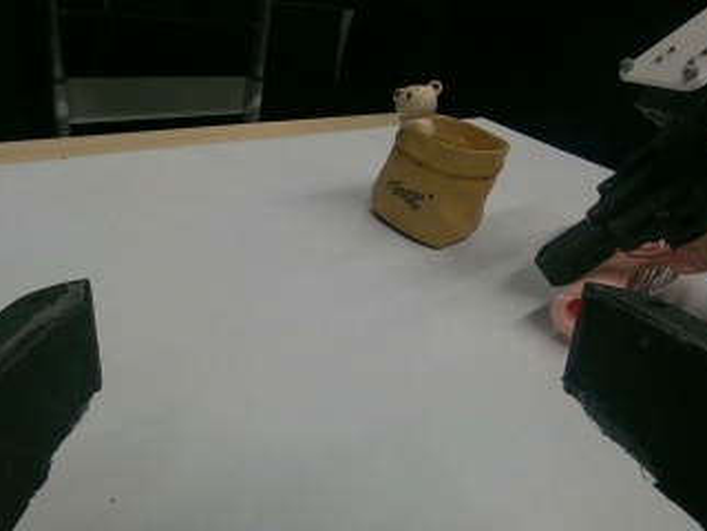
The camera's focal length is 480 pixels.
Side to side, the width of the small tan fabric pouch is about 8 cm.
